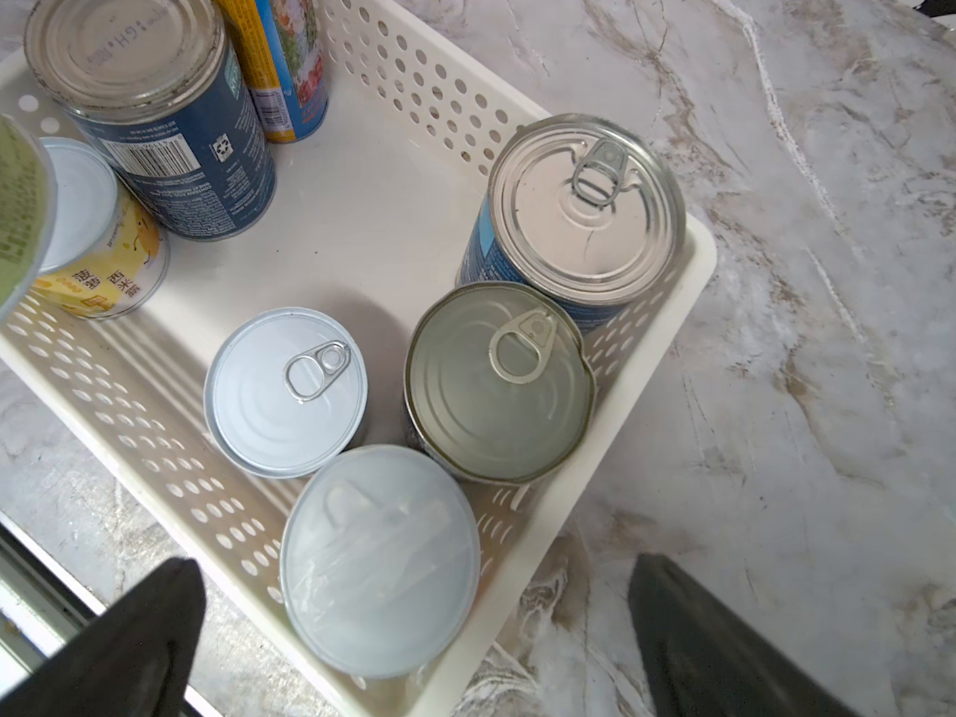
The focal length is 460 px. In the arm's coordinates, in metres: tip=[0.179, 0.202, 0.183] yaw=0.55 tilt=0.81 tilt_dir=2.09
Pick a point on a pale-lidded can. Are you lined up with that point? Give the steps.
Pale-lidded can: pixel (379, 559)
Going straight down, the gripper lands at: (415, 544)
Error right in the image ≈ -0.013 m
Error up in the image ≈ -0.005 m
Image right, in the arm's axes = (cos(yaw), sin(yaw)) = (cos(0.55), sin(0.55)) = (0.853, 0.523)
Image up, in the arm's axes = (-sin(yaw), cos(yaw)) = (-0.523, 0.853)
Move = error right × image right + error up × image up = -0.013 × (0.853, 0.523) + (-0.005) × (-0.523, 0.853) = (-0.008, -0.011) m
Goal = tip + move = (0.179, 0.202) + (-0.008, -0.011) = (0.171, 0.191) m
Distance to move = √((-0.008)² + (-0.011)²) = 0.014 m
Lined up (within 0.02 m)? 0.014 < 0.02, so yes
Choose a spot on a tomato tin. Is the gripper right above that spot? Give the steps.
Tomato tin: pixel (499, 379)
Going straight down, the gripper lands at: (415, 544)
Error right in the image ≈ 0.031 m
Error up in the image ≈ 0.055 m
Image right, in the arm's axes = (cos(yaw), sin(yaw)) = (cos(0.55), sin(0.55)) = (0.853, 0.523)
Image up, in the arm's axes = (-sin(yaw), cos(yaw)) = (-0.523, 0.853)
Move = error right × image right + error up × image up = 0.031 × (0.853, 0.523) + 0.055 × (-0.523, 0.853) = (-0.002, 0.063) m
Goal = tip + move = (0.179, 0.202) + (-0.002, 0.063) = (0.177, 0.265) m
Distance to move = √((-0.002)² + 0.063²) = 0.063 m
Lined up (within 0.02 m)? 0.063 ≥ 0.02, so no
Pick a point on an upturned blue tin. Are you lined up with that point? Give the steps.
Upturned blue tin: pixel (123, 35)
Going straight down, the gripper lands at: (415, 544)
Error right in the image ≈ -0.133 m
Error up in the image ≈ 0.196 m
Image right, in the arm's axes = (cos(yaw), sin(yaw)) = (cos(0.55), sin(0.55)) = (0.853, 0.523)
Image up, in the arm's axes = (-sin(yaw), cos(yaw)) = (-0.523, 0.853)
Move = error right × image right + error up × image up = -0.133 × (0.853, 0.523) + 0.196 × (-0.523, 0.853) = (-0.216, 0.098) m
Goal = tip + move = (0.179, 0.202) + (-0.216, 0.098) = (-0.037, 0.300) m
Distance to move = √((-0.216)² + 0.098²) = 0.237 m
Lined up (within 0.02 m)? 0.237 ≥ 0.02, so no
